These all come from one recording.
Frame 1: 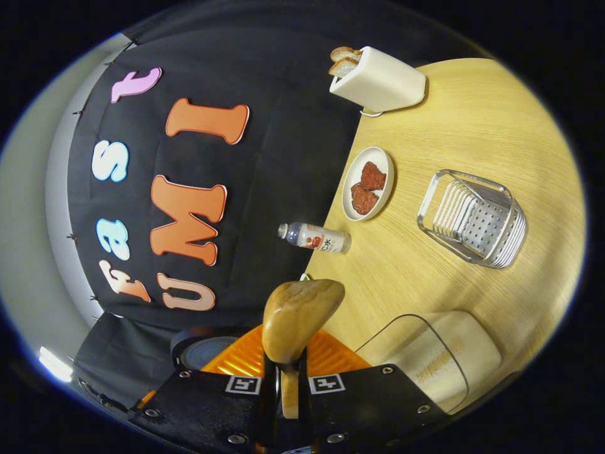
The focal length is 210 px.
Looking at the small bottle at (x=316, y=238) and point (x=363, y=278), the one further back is the small bottle at (x=316, y=238).
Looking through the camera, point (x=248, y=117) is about 57.5 cm away.
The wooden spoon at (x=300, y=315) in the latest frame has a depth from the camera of 8.3 cm.
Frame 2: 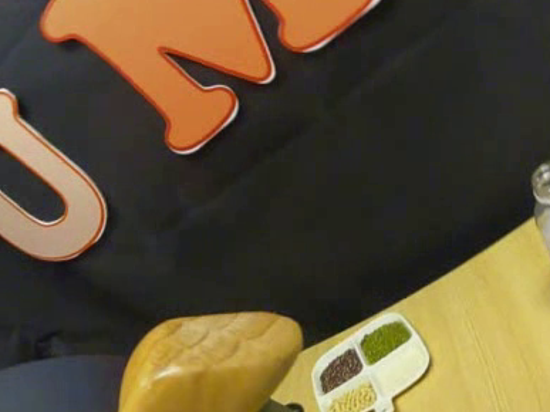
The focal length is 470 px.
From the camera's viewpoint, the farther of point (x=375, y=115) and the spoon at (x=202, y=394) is point (x=375, y=115).
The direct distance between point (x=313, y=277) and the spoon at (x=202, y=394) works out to 62.3 cm.
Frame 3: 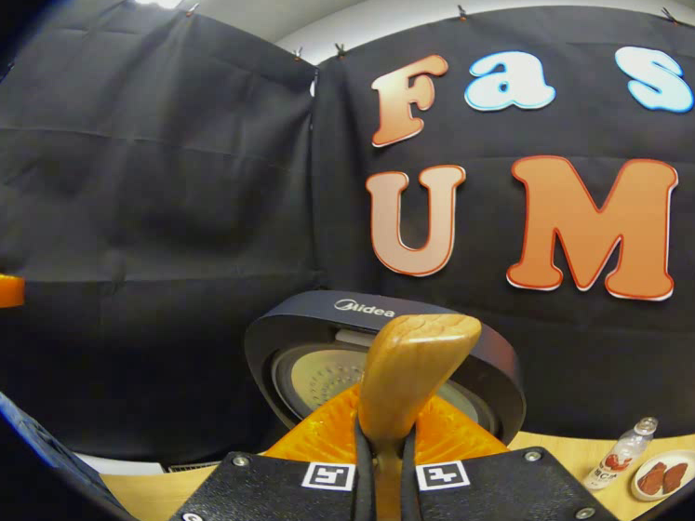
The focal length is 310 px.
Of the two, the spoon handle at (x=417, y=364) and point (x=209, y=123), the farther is point (x=209, y=123).
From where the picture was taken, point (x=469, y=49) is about 57.2 cm away.
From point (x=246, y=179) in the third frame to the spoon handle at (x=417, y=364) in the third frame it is 92.0 cm.
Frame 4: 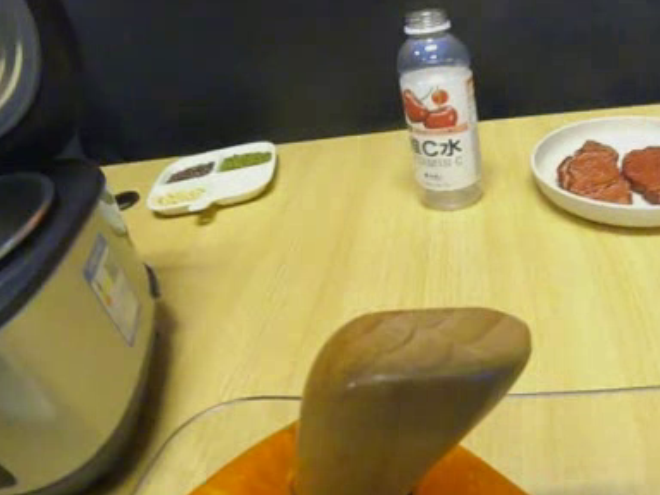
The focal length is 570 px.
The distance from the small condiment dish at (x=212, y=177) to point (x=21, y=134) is 34.4 cm.
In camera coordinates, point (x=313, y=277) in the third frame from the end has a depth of 69.3 cm.
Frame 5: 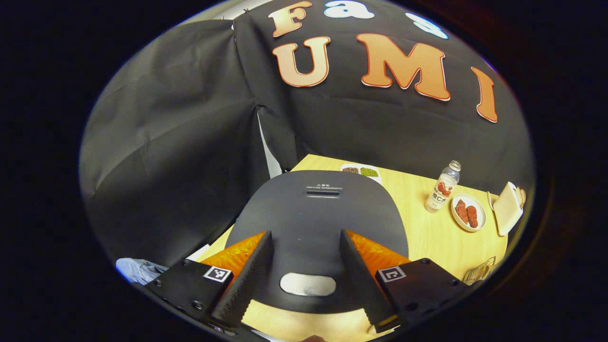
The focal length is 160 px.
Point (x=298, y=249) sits 14.0 cm from the camera.
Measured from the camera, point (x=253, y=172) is 98.9 cm away.
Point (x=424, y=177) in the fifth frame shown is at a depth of 51.0 cm.
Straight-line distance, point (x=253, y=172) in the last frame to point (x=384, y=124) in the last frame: 84.8 cm.
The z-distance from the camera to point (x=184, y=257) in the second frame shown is 68.5 cm.
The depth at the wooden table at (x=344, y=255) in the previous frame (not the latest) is 47.5 cm.
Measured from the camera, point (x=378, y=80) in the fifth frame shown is 42.5 cm away.
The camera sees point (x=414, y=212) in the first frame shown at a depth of 31.9 cm.
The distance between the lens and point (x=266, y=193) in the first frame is 69.9 cm.
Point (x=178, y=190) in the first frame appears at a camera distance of 62.3 cm.
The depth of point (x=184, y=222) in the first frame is 67.3 cm.
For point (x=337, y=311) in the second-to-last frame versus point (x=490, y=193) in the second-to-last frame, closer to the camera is point (x=337, y=311) in the second-to-last frame.
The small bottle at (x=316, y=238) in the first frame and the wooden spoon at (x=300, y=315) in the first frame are 40.7 cm apart.
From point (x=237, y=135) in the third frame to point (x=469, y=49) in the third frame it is 75.3 cm.
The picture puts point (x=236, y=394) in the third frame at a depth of 87.2 cm.
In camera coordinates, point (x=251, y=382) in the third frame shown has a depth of 92.6 cm.
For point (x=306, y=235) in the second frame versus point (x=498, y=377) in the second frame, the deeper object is point (x=306, y=235) in the second frame.
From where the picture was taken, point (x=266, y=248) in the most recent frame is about 11.9 cm away.
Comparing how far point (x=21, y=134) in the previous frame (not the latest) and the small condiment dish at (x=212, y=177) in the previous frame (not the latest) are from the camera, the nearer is point (x=21, y=134) in the previous frame (not the latest).
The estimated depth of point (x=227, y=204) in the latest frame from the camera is 83.1 cm.
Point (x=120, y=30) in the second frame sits 52.2 cm from the camera.
